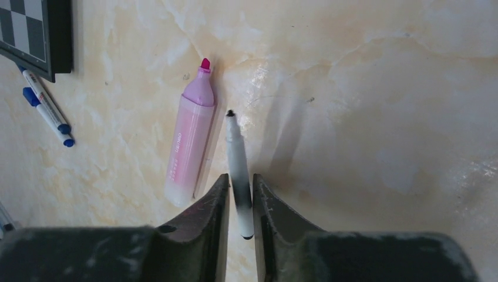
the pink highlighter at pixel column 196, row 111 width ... 22 millimeters
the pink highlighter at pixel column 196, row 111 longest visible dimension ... 102 millimeters
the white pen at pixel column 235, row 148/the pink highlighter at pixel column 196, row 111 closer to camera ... the white pen
